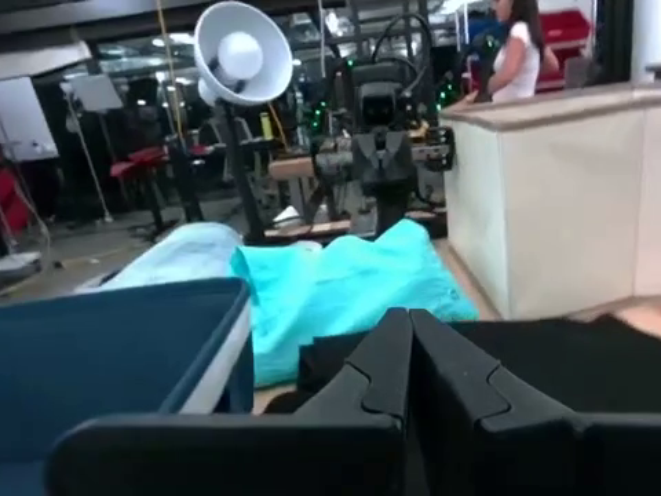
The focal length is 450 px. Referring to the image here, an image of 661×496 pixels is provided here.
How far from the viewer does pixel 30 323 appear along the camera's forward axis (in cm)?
37.9

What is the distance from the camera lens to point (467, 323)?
427 millimetres

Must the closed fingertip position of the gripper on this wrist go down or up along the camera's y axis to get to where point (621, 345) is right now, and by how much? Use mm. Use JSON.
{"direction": "down", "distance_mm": 62}

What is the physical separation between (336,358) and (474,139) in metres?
0.276

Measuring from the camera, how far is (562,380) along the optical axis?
320 mm

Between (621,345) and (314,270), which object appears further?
(314,270)

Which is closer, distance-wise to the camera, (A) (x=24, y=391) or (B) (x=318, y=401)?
(B) (x=318, y=401)

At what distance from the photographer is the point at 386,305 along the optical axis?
453 mm

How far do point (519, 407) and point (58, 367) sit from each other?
0.418 m

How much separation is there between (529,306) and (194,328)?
0.342 meters

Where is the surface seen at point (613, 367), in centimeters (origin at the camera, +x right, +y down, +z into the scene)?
(22.2, 9.4, 32.9)

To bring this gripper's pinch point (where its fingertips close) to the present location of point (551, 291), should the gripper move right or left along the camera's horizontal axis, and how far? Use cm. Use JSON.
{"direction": "right", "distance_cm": 22.3}

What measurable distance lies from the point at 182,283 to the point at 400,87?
15.57 inches

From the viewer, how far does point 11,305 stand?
1.235 ft

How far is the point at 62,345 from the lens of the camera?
1.249 feet

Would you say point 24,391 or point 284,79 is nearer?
point 24,391

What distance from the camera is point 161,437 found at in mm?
36

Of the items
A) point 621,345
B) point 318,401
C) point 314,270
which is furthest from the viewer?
point 314,270

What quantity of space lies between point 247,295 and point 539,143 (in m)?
0.310

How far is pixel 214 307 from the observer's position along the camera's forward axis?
351 millimetres

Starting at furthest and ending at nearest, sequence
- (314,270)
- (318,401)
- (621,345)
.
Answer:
1. (314,270)
2. (621,345)
3. (318,401)

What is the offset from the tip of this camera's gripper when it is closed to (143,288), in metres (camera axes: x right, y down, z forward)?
(-0.167, 0.012, 0.259)

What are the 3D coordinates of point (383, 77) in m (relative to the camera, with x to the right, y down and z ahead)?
(0.073, -0.230, 0.602)

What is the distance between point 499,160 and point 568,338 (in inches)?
6.97

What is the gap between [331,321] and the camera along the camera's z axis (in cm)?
46.0

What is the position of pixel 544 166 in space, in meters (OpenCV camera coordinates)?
(0.213, -0.082, 0.426)

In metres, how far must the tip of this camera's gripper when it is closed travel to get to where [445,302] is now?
0.373
